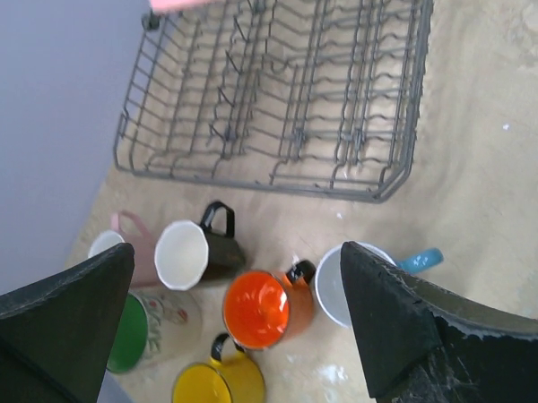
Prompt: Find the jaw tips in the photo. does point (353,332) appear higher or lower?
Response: Lower.

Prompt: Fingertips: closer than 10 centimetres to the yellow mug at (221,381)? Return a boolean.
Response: False

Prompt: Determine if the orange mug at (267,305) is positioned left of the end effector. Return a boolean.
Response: False

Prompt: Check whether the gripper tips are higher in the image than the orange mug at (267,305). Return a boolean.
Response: True.

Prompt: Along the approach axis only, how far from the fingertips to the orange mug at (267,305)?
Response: 12.3 centimetres.

